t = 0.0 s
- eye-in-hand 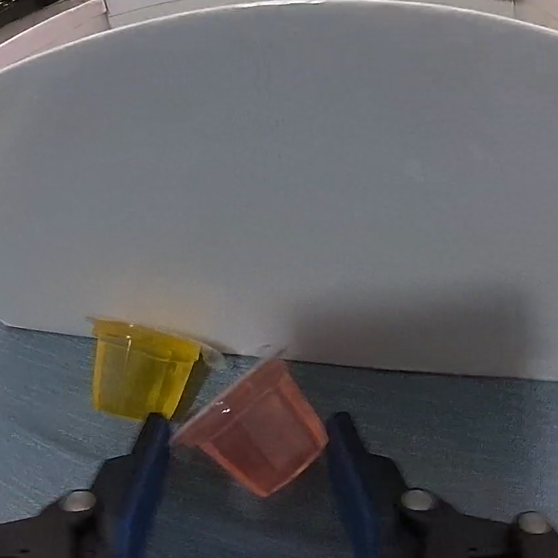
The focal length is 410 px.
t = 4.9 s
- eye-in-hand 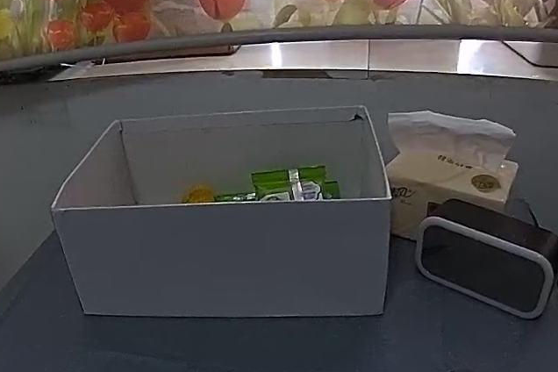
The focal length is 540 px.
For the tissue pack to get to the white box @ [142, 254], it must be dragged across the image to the left.
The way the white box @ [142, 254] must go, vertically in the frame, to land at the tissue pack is up.
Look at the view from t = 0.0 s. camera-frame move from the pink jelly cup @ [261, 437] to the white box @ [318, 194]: 1.2cm right, 6.0cm up and 2.5cm back
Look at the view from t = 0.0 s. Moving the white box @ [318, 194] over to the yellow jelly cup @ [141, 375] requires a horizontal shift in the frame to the left.
